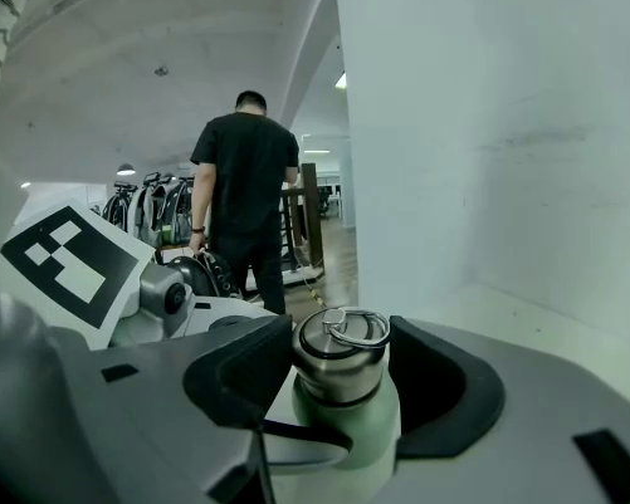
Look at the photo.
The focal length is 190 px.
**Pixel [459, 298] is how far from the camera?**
It's about 11.9 in away.

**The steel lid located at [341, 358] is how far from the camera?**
It's about 3.3 in away.

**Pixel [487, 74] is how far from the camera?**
It's about 6.7 in away.

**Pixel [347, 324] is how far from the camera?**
It's about 3.7 in away.

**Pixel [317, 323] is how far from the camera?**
It's about 3.9 in away.

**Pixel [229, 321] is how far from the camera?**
It's about 5.0 in away.

